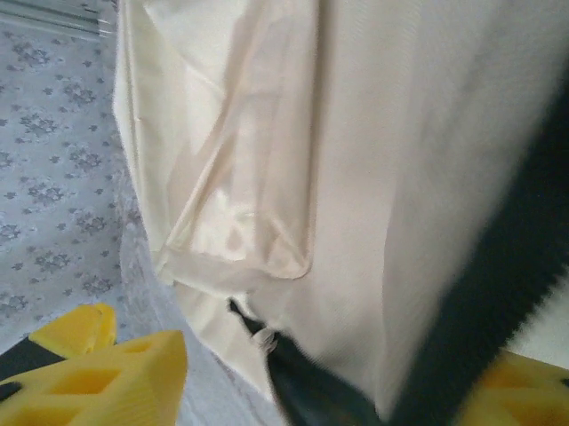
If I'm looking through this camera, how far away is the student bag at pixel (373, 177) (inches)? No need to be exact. 6
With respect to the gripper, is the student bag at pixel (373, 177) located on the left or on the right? right
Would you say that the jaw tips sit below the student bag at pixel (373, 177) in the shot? yes
